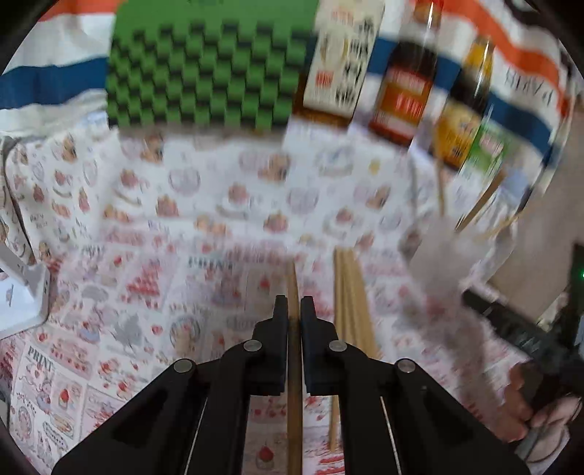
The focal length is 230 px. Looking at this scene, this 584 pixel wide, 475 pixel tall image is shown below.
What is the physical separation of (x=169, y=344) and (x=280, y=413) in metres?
0.106

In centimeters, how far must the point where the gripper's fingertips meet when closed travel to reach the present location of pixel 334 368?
6.3

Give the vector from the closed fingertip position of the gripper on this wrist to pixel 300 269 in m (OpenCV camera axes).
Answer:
(0.011, -0.006, 0.127)

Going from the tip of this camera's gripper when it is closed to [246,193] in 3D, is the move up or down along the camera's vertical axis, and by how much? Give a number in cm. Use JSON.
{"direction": "up", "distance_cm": 8.9}

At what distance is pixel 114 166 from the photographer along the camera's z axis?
178mm

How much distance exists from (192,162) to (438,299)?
35.4 cm

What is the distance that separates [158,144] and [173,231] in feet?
0.371

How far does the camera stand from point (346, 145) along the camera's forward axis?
208mm

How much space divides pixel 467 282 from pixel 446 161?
0.707ft

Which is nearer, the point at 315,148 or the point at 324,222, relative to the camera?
the point at 315,148

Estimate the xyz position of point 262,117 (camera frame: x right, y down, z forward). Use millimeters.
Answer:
(-23, -104, 163)

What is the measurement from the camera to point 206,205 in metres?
0.234

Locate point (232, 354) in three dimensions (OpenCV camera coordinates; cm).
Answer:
(-2.1, 3.9, 7.1)

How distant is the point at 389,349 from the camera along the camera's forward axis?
19.4cm

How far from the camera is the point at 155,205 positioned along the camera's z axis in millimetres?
222

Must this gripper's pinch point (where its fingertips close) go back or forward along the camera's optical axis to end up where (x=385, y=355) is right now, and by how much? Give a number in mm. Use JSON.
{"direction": "forward", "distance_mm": 58}

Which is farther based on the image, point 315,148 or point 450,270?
point 450,270

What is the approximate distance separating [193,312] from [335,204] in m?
0.194

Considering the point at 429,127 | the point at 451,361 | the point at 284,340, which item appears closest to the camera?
the point at 284,340

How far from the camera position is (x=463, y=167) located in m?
0.281

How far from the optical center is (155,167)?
0.631ft

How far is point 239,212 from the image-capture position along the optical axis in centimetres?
24.9

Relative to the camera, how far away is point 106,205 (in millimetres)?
204

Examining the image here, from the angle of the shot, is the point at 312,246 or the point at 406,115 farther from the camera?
the point at 312,246

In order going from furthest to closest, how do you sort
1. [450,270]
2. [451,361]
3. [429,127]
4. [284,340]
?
[429,127]
[450,270]
[451,361]
[284,340]

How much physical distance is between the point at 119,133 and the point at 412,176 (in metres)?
0.334

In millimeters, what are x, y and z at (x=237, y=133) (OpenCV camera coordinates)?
(-49, -102, 186)
